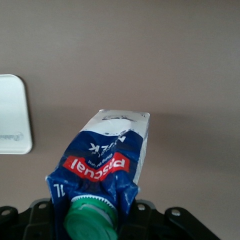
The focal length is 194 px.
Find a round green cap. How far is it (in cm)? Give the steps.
Position in the image: (91, 215)
Edges: (64, 219), (116, 219)
Size in pixels = 116 − 64 = 52 px
Real size ≈ 2.9 cm
Distance from the camera = focal length × real size / size in pixels = 194 × 2.9 / 52 = 10.8 cm
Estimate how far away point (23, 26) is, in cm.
46.9
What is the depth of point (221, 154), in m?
0.493
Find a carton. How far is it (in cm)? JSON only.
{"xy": [103, 165], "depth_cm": 13.0}
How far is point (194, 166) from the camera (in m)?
0.509
